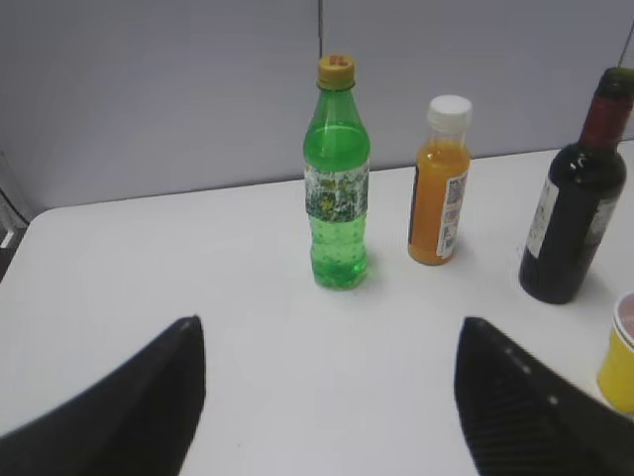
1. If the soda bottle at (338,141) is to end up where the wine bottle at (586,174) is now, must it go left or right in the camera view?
right
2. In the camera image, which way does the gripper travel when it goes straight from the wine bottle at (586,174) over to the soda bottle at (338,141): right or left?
left
